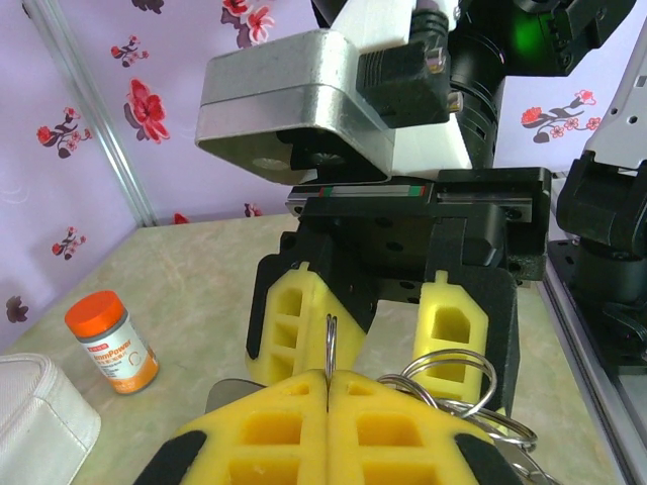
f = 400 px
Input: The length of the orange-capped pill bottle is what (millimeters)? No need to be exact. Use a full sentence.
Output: Measured along its longest side, the orange-capped pill bottle is about 115 millimeters.
